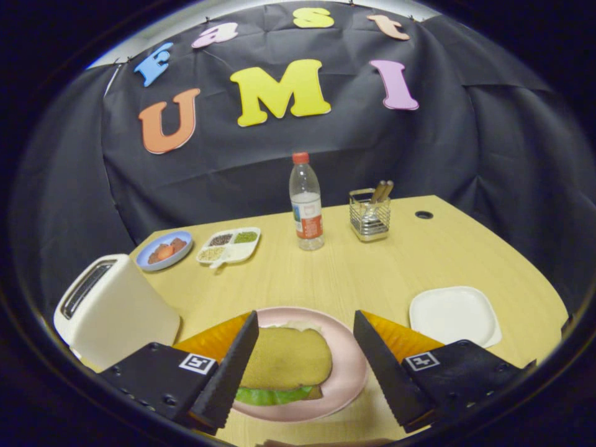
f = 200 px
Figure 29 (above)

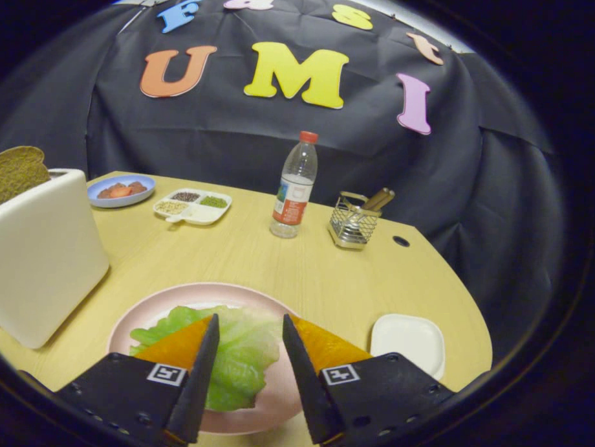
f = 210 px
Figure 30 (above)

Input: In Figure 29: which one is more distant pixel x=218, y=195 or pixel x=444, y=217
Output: pixel x=218, y=195
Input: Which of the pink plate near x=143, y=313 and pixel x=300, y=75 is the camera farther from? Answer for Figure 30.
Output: pixel x=300, y=75
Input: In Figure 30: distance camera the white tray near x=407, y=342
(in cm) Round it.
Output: 22 cm
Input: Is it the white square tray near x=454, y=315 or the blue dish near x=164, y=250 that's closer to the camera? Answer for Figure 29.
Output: the white square tray
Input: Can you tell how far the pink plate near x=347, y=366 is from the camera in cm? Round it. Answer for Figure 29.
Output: 17 cm
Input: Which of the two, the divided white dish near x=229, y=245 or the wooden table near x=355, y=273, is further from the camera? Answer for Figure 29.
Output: the divided white dish
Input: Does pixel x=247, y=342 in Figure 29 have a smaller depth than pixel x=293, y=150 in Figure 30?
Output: yes
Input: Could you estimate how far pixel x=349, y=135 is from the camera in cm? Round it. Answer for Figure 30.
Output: 69 cm
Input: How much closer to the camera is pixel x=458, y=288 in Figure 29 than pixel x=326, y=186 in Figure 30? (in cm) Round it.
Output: 54 cm
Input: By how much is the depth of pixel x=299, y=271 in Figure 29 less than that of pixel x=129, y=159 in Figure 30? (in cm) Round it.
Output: 21 cm
